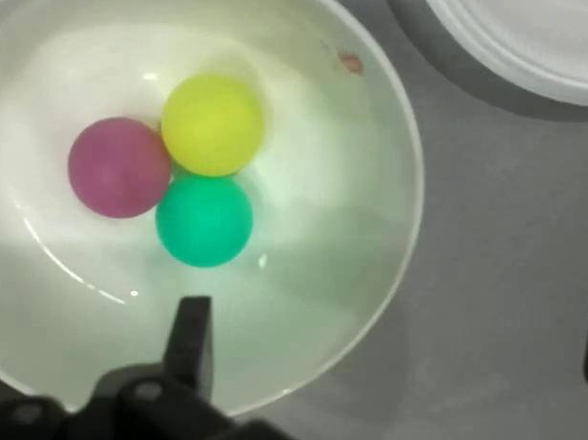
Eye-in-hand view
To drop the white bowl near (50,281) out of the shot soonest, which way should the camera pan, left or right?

right

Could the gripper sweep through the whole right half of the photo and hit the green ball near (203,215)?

no

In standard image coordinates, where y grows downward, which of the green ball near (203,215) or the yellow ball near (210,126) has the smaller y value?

the yellow ball

